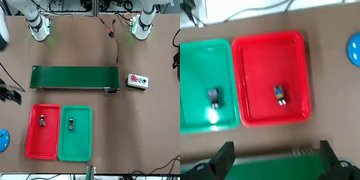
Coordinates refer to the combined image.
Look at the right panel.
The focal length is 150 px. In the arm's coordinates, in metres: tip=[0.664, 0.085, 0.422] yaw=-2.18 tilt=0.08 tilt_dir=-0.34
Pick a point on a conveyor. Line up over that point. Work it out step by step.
Conveyor: pixel (278, 166)
Spot straight below the gripper: (286, 100)
Gap right in the image ≈ -0.029 m
Gap up in the image ≈ -0.228 m
Image right, in the arm's axes = (cos(yaw), sin(yaw)) = (cos(-2.18), sin(-2.18)) = (-0.572, -0.820)
Image up, in the arm's axes = (-sin(yaw), cos(yaw)) = (0.820, -0.572)
Move = gap right × image right + gap up × image up = -0.029 × (-0.572, -0.820) + (-0.228) × (0.820, -0.572) = (-0.170, 0.154) m
Goal = tip + move = (0.664, 0.085) + (-0.170, 0.154) = (0.494, 0.239) m
Length of the move = √((-0.170)² + 0.154²) = 0.229 m
Lined up before moving (within 0.02 m)? 0.229 ≥ 0.02, so no
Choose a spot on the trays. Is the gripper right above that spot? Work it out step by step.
Trays: pixel (302, 74)
Spot straight below the gripper: (286, 100)
Gap right in the image ≈ 0.060 m
Gap up in the image ≈ 0.096 m
Image right, in the arm's axes = (cos(yaw), sin(yaw)) = (cos(-2.18), sin(-2.18)) = (-0.572, -0.820)
Image up, in the arm's axes = (-sin(yaw), cos(yaw)) = (0.820, -0.572)
Move = gap right × image right + gap up × image up = 0.060 × (-0.572, -0.820) + 0.096 × (0.820, -0.572) = (0.044, -0.104) m
Goal = tip + move = (0.664, 0.085) + (0.044, -0.104) = (0.708, -0.019) m
Length of the move = √(0.044² + (-0.104)²) = 0.113 m
Lined up (within 0.02 m)? 0.113 ≥ 0.02, so no
